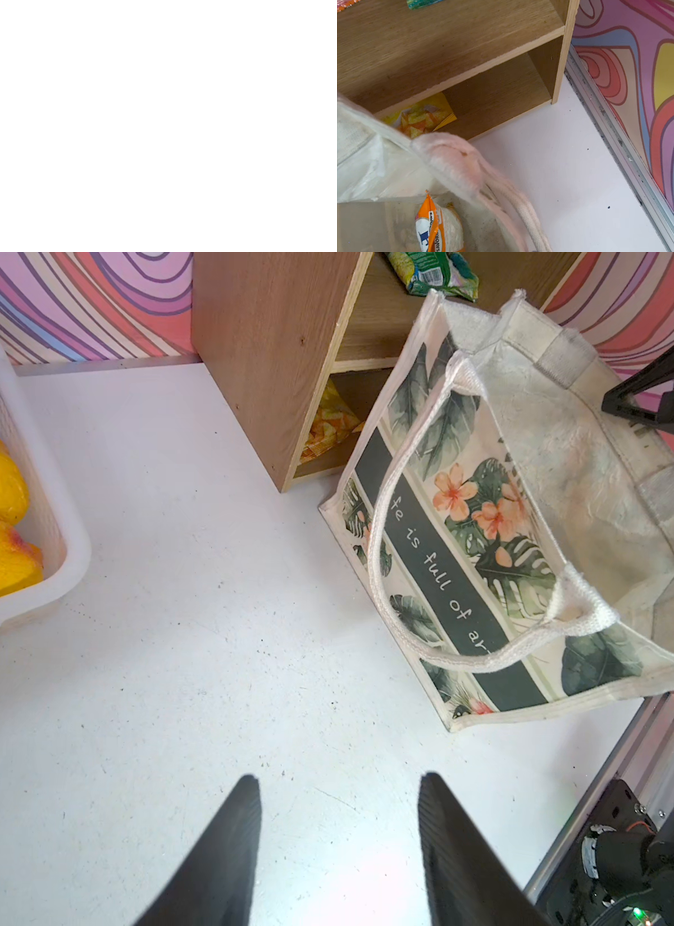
point (396,36) depth: 238 mm
sensor-to-yellow packet located at (421,117) distance: 346 mm
farther of point (606,23) and point (548,10): point (606,23)
point (444,45) camera range: 229 mm
point-to-point distance point (423,47)–the yellow packet located at (421,117): 140 mm
viewer distance to point (656,195): 322 mm
point (423,47) depth value: 230 mm
distance camera to point (609,70): 363 mm
